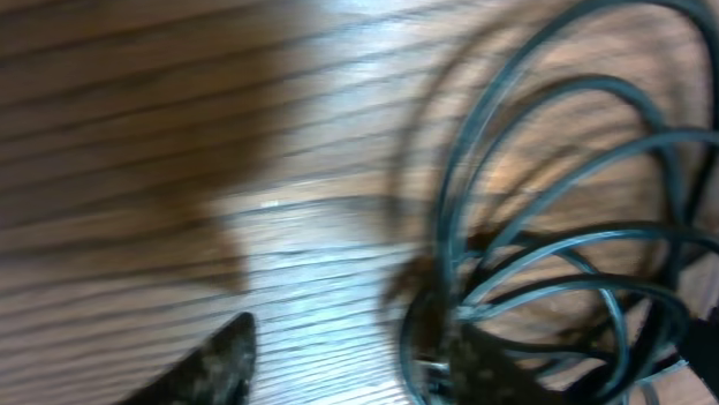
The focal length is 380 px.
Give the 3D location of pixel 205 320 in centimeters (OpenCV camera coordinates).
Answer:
(-4.4, 3.3, 10.6)

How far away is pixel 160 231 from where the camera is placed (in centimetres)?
9.2

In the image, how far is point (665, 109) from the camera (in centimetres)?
11.8

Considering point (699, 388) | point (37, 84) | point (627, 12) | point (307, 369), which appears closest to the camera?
point (37, 84)

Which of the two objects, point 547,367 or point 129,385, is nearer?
point 129,385

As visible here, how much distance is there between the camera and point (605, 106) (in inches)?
4.39

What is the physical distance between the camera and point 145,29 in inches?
2.92

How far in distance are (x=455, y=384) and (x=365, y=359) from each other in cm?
4.8

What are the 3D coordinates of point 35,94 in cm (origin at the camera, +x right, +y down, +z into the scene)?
(-6.5, -2.2, 7.4)

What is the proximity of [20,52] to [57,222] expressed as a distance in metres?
0.036

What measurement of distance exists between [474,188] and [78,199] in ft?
0.332

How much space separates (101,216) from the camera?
0.087m

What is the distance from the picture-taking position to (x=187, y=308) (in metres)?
0.103

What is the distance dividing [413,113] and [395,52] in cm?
1.6

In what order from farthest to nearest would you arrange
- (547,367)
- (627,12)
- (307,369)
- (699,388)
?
(699,388)
(547,367)
(307,369)
(627,12)

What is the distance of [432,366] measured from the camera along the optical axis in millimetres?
133

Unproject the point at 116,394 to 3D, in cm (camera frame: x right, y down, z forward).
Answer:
(-7.1, 5.6, 10.8)

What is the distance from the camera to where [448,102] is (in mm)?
98

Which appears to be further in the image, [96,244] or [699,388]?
[699,388]

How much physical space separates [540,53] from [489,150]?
1.11 inches

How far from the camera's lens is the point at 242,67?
8.2cm

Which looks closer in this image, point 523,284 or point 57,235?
point 57,235
